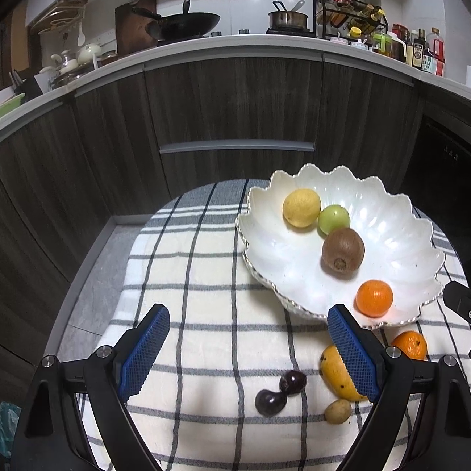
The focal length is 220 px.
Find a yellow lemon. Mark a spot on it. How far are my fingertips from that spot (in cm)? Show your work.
Where the fingertips would meet: pixel (248, 304), depth ≈ 13.1 cm
Yellow lemon: pixel (302, 205), depth ≈ 29.9 cm
Ahead = object depth - fingertip depth = 29.9 - 13.1 = 16.8 cm
Right of the fingertips ≈ 7.5 cm
Down from the fingertips ≈ -9.2 cm
Distance = √(ahead² + right² + down²) = √(16.8² + 7.5² + (-9.2)²) = 20.6 cm
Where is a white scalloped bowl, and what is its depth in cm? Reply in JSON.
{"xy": [282, 257], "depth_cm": 29.7}
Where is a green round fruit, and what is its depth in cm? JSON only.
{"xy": [334, 216], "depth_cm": 28.9}
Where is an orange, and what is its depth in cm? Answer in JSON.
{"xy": [374, 296], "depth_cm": 21.1}
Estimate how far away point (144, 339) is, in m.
0.078
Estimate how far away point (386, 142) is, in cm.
66.5
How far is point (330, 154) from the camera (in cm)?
74.3
